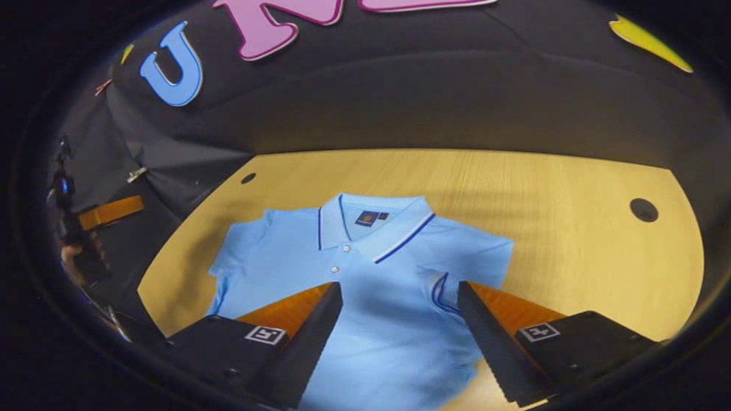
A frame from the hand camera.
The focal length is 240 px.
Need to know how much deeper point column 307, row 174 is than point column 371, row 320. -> The gap is 29.6 centimeters.
